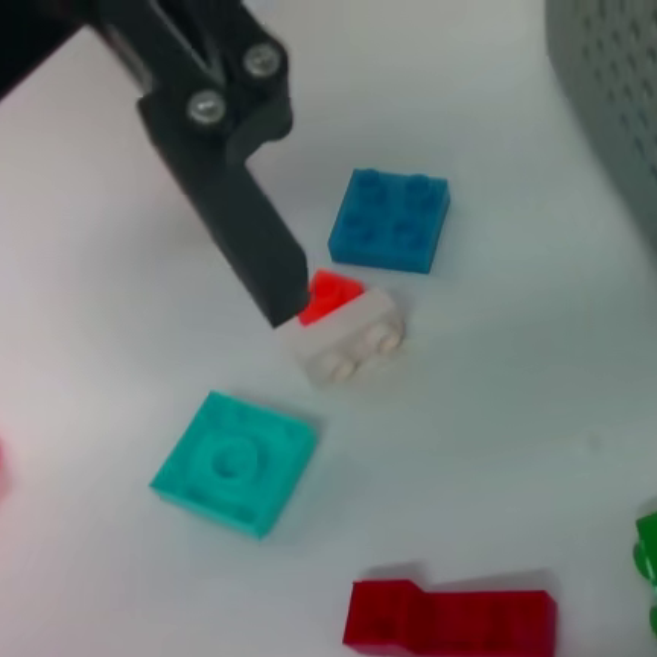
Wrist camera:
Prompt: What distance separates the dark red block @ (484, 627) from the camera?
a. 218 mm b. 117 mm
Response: a. 218 mm

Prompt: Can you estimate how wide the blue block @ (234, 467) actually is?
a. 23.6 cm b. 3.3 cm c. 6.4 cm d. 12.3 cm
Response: b. 3.3 cm

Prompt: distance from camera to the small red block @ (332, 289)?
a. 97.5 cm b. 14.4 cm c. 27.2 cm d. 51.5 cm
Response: c. 27.2 cm

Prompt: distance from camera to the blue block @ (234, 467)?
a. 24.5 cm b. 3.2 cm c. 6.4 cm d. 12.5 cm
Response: a. 24.5 cm

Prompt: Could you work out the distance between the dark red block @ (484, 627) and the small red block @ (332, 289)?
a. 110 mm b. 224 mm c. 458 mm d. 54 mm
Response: a. 110 mm

